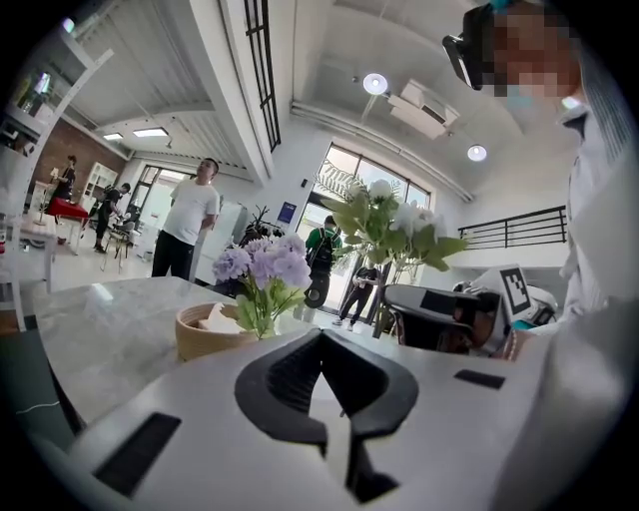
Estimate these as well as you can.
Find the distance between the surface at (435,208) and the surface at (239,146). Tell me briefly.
Measured in 3D, the distance from the surface at (435,208) to the surface at (239,146) is 558 cm.
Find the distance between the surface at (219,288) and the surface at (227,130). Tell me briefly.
Measured in 3D, the distance from the surface at (219,288) to the surface at (227,130) is 281 cm.
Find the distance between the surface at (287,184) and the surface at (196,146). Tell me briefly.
Measured in 3D, the distance from the surface at (287,184) to the surface at (196,146) is 251 cm.
